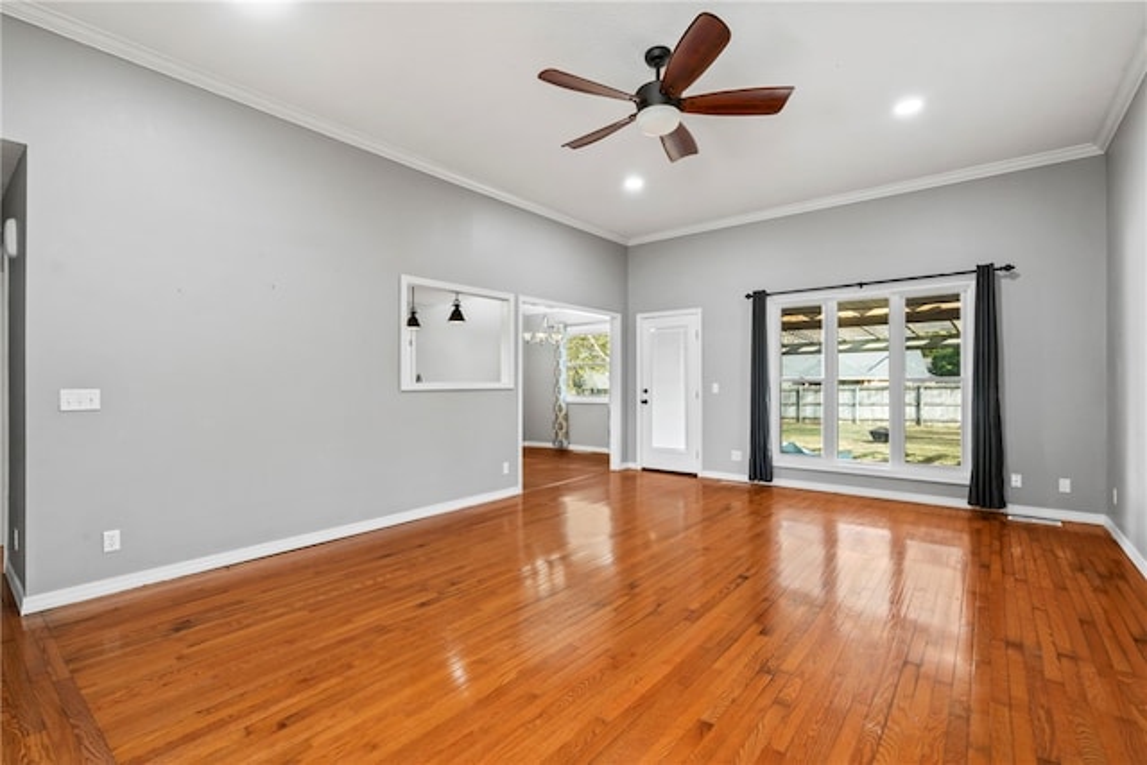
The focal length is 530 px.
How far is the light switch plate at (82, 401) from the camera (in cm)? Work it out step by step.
Edges: (59, 400), (101, 400)
True size ≈ 23.8 cm
Size in pixels = 101 − 59 = 42 px
Depth = focal length × true size / size in pixels = 530 × 23.8 / 42 = 300.3 cm
